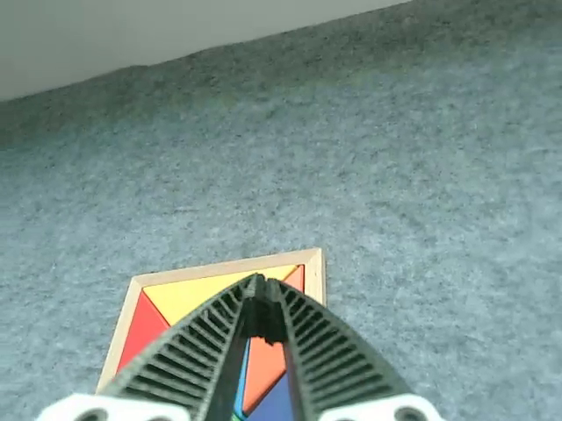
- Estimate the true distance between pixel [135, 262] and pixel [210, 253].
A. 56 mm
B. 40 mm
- A
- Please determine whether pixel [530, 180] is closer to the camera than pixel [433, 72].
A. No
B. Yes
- B
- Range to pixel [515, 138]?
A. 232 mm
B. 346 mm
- A
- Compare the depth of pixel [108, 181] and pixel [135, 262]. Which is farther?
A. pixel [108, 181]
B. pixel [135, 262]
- A
